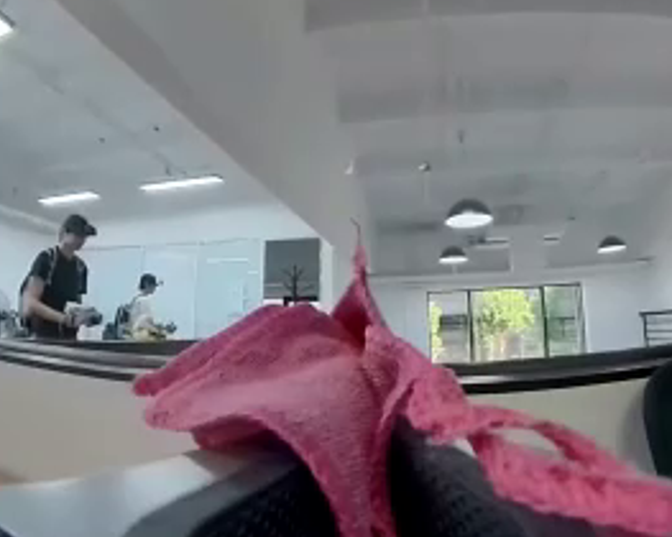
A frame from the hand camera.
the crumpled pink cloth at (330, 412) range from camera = 10.2 centimeters
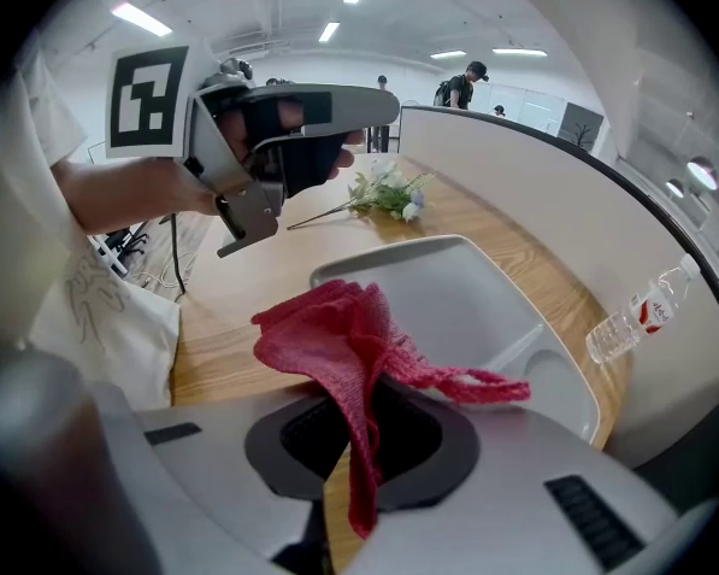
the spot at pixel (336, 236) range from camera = 34.5 centimeters
